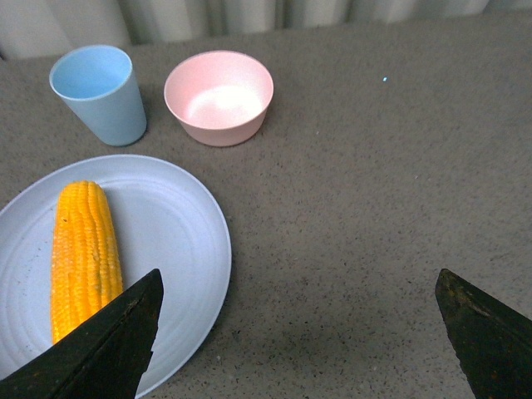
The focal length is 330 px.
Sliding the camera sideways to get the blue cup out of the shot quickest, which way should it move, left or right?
right

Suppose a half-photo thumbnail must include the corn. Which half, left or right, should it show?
left

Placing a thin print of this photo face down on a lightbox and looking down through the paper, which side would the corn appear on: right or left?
right

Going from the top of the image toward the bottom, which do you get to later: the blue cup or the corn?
the corn

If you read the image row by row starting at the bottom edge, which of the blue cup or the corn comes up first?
the corn

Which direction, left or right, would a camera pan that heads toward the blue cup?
left

